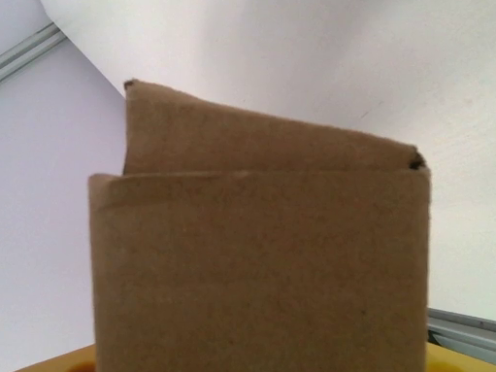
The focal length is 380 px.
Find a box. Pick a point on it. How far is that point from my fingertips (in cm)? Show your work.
Where the fingertips would meet: pixel (266, 343), depth ≈ 9.4 cm
Box: pixel (260, 287), depth ≈ 5.1 cm
Forward = object depth - fingertip depth = 5.1 - 9.4 = -4.3 cm
Right of the fingertips ≈ -0.1 cm
Down from the fingertips ≈ -2.4 cm
Straight-line distance = √(forward² + right² + down²) = √((-4.3)² + (-0.1)² + (-2.4)²) = 4.9 cm
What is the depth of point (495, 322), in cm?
30.0
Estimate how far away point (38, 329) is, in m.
0.68
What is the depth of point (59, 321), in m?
0.69
